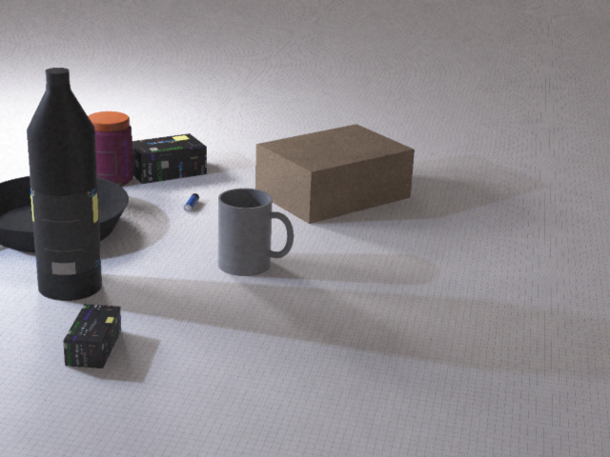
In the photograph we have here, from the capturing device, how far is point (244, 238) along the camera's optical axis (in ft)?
4.774

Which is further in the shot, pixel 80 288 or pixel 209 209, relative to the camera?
pixel 209 209

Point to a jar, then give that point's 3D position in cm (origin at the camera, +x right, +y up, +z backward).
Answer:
(113, 146), at (-32.6, 14.1, -173.7)

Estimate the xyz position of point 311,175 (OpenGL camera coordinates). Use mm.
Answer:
(10, 85, -1626)

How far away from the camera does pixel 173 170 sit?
1.812 m

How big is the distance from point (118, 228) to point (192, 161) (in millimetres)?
259

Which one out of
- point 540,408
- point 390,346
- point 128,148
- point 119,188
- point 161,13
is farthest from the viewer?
point 161,13

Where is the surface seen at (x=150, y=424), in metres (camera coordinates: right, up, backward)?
(-0.173, -0.219, -1.136)

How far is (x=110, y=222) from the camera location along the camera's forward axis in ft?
5.076

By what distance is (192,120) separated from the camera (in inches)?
83.84

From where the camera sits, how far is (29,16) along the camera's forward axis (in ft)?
9.655

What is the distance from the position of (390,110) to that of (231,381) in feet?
3.773

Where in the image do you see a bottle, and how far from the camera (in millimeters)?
(64, 193), 1327 millimeters

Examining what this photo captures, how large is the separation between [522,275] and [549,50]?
1.458m

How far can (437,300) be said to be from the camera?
4.708 feet

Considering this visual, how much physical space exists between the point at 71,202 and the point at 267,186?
1.555 feet

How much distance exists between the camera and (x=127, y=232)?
1.602 meters

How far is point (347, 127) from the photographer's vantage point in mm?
1842

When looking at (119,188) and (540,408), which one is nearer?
(540,408)
